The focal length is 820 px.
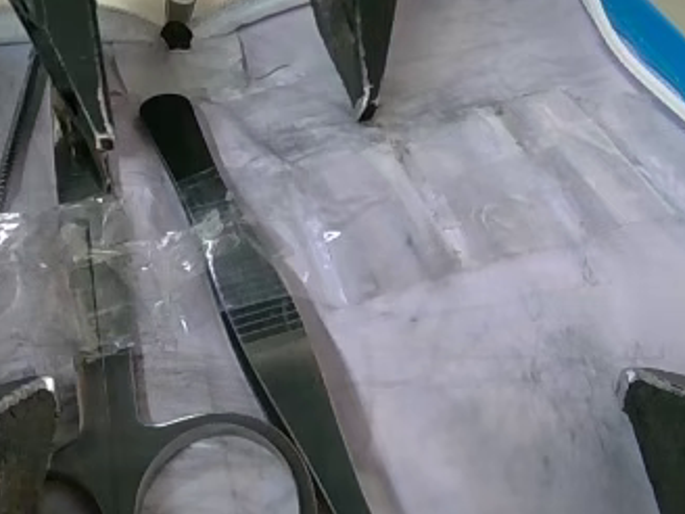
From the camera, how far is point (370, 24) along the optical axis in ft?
0.475

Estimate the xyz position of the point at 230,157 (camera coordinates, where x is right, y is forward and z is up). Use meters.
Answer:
(-0.019, 0.137, 0.016)

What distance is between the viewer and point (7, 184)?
0.429 ft

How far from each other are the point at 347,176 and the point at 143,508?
0.062 meters

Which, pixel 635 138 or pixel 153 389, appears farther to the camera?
pixel 635 138

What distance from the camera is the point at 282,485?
0.097 metres

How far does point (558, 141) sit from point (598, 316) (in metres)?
0.036

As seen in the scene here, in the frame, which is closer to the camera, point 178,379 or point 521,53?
point 178,379

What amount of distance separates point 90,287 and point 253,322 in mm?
24

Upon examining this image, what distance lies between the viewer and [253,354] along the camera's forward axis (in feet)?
0.355

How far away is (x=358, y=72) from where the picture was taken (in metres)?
0.146

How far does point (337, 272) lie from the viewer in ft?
0.389

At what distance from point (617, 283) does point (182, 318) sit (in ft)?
0.197

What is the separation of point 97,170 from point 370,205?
4.4 cm

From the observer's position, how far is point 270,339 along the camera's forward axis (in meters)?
0.110

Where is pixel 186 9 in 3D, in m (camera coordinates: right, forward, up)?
(-0.031, 0.163, 0.048)

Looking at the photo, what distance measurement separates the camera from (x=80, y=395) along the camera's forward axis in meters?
0.102

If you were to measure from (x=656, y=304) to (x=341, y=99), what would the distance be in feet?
0.211

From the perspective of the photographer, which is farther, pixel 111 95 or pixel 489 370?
pixel 111 95

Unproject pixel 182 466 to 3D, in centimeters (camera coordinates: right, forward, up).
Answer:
(-2.0, 9.8, -2.6)

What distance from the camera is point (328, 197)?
12.9cm
